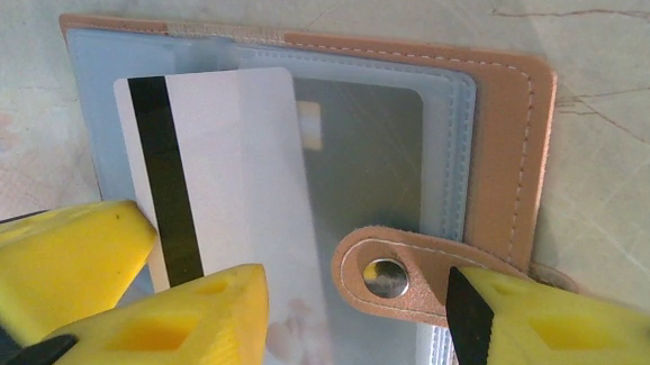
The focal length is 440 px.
If a robot that mixes up left and right were told to grab the one on the right in this view, which of the silver snap or the credit card @ x=242, y=153 would it grab?
Answer:
The credit card
If a scanner read the photo column by column starting from the right, which would it reach first: the silver snap or the credit card @ x=242, y=153?
Answer:
The silver snap
If you pan a magnifier upward starting at the photo's bottom edge, which of the credit card @ x=242, y=153 or the silver snap does it pass over first?
Answer:
The silver snap
